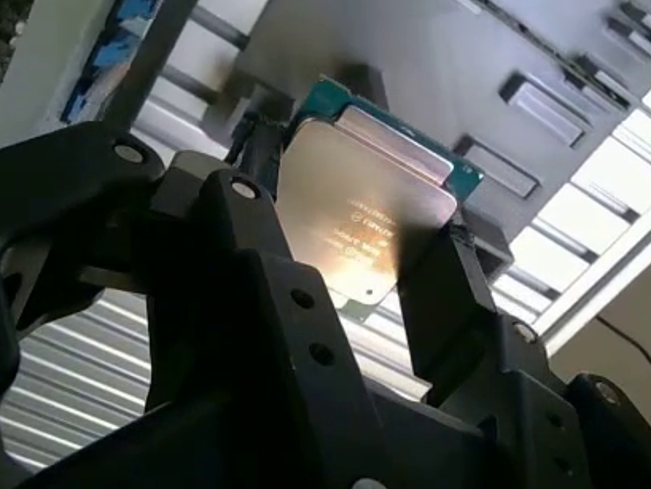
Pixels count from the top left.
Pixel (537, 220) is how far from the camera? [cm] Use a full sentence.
Looking through the camera, pixel (537, 220) is about 43.0 centimeters away.

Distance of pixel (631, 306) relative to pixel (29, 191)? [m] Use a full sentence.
The distance of pixel (29, 191) from pixel (631, 306) is about 1.639 meters.

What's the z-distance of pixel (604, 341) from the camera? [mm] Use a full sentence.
The camera is separated from pixel (604, 341) by 1577 millimeters.

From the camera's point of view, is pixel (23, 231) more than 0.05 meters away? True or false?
true

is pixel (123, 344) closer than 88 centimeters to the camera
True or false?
true

